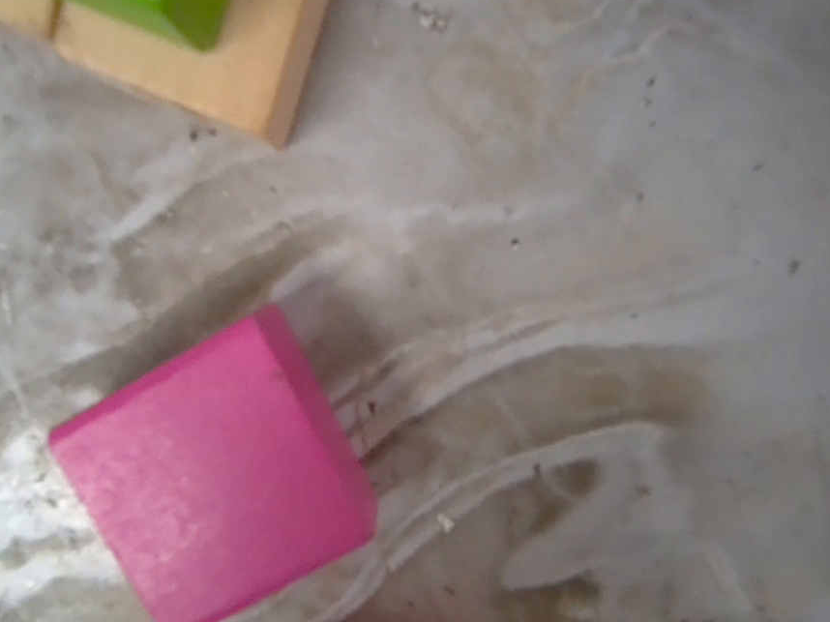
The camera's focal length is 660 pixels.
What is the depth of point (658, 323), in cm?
9.0
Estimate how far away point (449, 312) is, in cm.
9.0
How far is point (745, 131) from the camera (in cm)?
8.5
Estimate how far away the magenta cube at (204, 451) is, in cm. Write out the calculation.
Real span ≈ 2.9 cm
Edges: (159, 369), (280, 588)
Apparent span = √((280 − 159)² + (588 − 369)²) = 250 px
Depth = focal length × real span ÷ apparent span = 660 × 2.9 ÷ 250 = 7.7 cm
